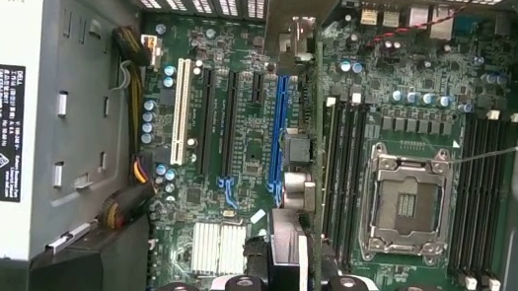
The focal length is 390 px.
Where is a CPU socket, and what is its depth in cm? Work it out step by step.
Pixel: (407, 189)
Edge pixels: (402, 253), (410, 158)
Span in pixels = sqrt((410 - 402)^2 + (253 - 158)^2) = 95 px
Physical span: about 8.3 cm
Depth = focal length * physical span / span in pixels = 390 * 8.3 / 95 = 34.1 cm
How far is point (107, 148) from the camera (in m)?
0.277
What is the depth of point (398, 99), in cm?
32.5
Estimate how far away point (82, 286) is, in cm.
21.0
